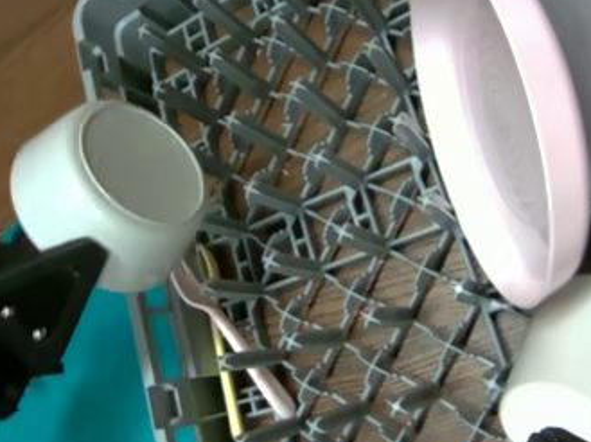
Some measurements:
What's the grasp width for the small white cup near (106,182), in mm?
107 mm
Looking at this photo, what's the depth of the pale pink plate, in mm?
331 mm
